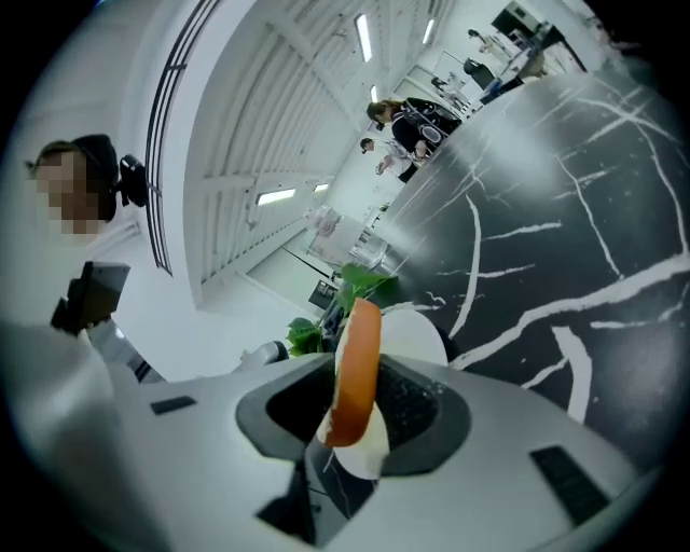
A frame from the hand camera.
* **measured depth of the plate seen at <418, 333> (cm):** 13.2
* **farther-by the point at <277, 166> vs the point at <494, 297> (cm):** 254.9
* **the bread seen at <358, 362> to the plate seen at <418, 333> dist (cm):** 7.0
